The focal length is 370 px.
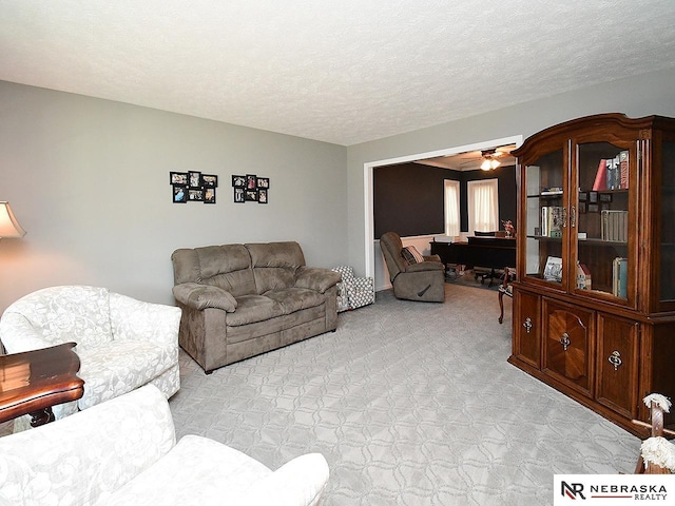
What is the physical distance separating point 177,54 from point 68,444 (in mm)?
2471

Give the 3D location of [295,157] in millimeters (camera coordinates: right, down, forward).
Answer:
(-599, -1373, 5262)

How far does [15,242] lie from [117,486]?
9.53 feet

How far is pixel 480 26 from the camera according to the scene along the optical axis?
2.29 meters

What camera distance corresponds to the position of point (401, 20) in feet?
7.20

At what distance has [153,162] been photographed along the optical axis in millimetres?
3908

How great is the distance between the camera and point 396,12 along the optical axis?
2.11 meters

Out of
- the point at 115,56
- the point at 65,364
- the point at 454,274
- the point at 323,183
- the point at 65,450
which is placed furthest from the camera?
the point at 454,274

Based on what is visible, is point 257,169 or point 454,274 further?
point 454,274

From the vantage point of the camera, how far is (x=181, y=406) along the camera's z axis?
2699 millimetres

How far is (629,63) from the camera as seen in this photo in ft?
9.57

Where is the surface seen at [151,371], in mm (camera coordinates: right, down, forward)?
(-1248, 795, 2453)

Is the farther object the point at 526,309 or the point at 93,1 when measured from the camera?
the point at 526,309

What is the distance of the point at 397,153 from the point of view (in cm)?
526

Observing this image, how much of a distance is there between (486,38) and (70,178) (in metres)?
3.68

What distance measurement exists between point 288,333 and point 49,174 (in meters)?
2.67

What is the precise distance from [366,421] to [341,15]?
2.55 meters

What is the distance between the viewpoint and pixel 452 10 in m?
2.09

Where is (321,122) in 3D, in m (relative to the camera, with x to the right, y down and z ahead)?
(-0.20, -1.60, 4.50)

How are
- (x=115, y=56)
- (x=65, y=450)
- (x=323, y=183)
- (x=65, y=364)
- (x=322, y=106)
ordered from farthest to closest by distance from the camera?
(x=323, y=183) > (x=322, y=106) > (x=115, y=56) > (x=65, y=364) > (x=65, y=450)

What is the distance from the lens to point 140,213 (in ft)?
12.6

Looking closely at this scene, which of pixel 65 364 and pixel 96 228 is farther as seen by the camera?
pixel 96 228

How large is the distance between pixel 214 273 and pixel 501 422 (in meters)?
3.06
